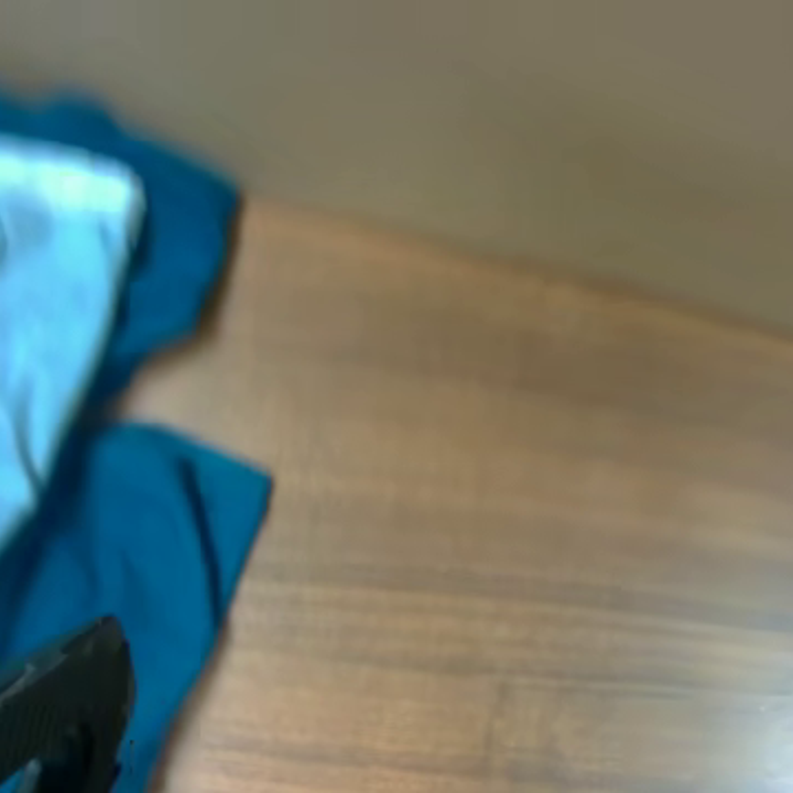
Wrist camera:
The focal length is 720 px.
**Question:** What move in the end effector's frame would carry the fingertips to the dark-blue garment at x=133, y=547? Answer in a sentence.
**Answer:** You'd move 18.6 centimetres to the left, 16.6 centimetres down and 23.4 centimetres forward.

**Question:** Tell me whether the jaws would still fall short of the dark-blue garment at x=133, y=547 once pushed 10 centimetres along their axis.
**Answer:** Yes.

